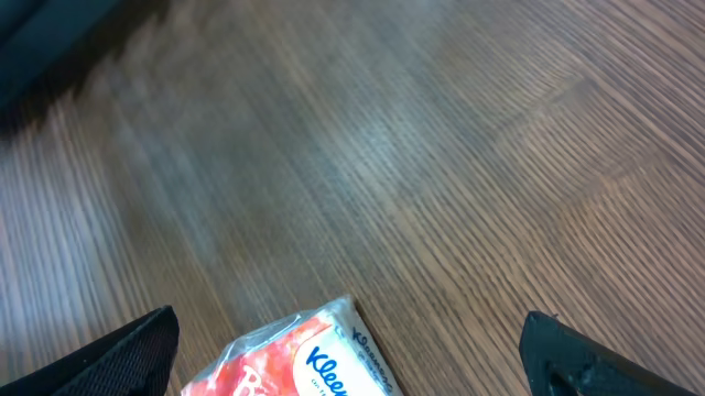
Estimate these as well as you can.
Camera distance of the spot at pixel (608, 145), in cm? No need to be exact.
Close to 13 cm.
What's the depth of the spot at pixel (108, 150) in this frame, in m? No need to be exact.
I'd say 0.21 m.
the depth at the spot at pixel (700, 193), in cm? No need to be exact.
12 cm, roughly.
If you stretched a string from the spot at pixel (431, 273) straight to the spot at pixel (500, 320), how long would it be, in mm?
The distance is about 30 mm.
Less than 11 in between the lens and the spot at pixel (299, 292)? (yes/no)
yes
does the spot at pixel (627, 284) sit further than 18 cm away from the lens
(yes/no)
no
